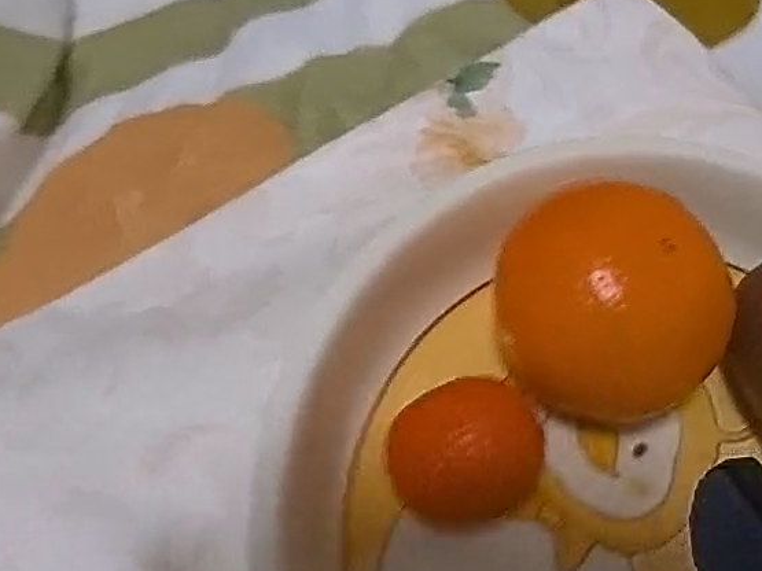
> Estimate where the small mandarin is relative to the camera in 3D, returning x, y, z in millimeters with axes x right, y up, z backward.
(27, -49, -173)
